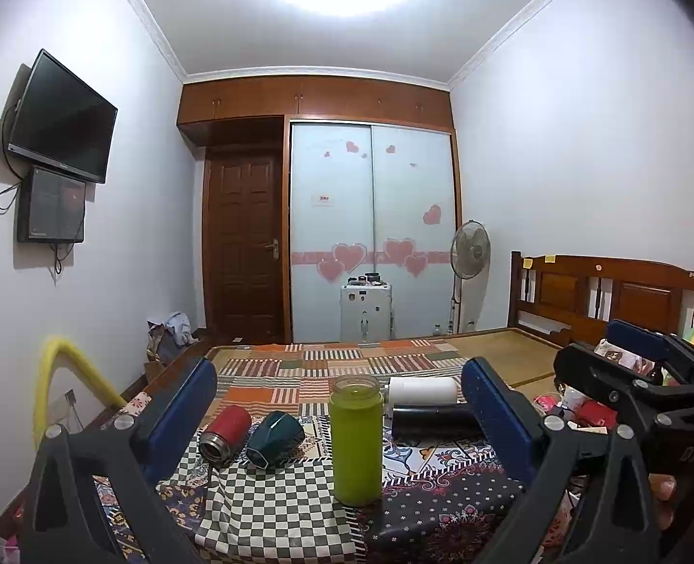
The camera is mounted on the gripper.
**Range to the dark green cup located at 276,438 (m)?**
It's roughly 0.390 metres from the lens.

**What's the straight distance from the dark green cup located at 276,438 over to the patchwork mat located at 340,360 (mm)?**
My estimate is 998 millimetres.

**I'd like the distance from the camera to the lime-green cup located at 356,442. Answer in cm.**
29.6 centimetres from the camera.

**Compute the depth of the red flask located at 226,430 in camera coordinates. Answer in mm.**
I'd estimate 403 millimetres.

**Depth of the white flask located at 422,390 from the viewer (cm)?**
The white flask located at 422,390 sits about 51.2 centimetres away.

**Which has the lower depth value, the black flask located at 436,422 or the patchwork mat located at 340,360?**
The black flask.

